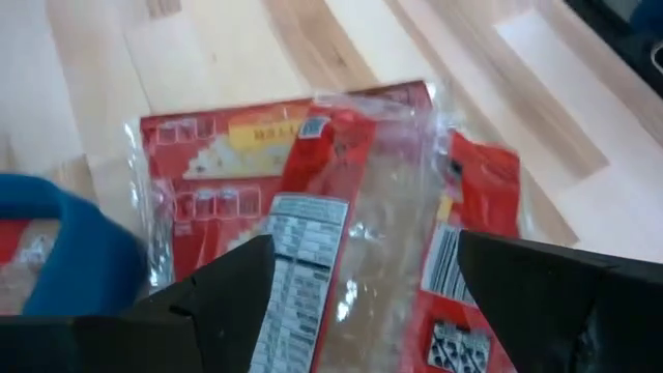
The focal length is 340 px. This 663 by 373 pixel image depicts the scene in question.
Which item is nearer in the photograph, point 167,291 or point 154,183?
point 167,291

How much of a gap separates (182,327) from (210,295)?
0.033ft

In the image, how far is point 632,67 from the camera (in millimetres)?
209

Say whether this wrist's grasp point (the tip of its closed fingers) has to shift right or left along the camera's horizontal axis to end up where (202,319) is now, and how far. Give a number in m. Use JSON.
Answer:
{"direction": "left", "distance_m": 0.036}

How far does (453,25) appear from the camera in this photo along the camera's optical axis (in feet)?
0.763

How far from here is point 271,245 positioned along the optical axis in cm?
10.8

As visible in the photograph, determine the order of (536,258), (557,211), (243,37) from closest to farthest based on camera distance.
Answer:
(536,258)
(557,211)
(243,37)

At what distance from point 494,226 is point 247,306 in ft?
0.404

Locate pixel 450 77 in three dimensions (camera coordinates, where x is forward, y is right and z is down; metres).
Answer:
(0.214, 0.074, -0.072)

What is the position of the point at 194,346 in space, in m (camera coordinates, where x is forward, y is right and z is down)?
(0.064, -0.027, 0.030)

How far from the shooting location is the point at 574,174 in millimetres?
182

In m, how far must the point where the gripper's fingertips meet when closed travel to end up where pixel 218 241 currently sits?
0.098

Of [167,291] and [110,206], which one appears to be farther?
[110,206]

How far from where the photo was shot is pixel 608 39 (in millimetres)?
219

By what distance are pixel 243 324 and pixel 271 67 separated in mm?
185

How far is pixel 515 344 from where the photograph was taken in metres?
0.077

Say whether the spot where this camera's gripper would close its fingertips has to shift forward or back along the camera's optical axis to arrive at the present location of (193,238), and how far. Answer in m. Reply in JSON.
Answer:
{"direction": "forward", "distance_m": 0.067}

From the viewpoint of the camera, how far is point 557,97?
8.00 inches

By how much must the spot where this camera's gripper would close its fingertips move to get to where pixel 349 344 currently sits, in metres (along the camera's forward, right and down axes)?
(0.037, -0.003, 0.049)

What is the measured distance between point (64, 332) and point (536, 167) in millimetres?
207

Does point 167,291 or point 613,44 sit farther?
point 613,44

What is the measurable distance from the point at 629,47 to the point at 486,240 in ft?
0.742

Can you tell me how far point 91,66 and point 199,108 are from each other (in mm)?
94

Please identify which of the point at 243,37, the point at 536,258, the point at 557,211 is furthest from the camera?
the point at 243,37

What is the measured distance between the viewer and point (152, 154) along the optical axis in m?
0.196

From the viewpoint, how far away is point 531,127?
0.642 ft

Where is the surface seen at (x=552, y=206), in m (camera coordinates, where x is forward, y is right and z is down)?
(0.175, 0.115, 0.009)
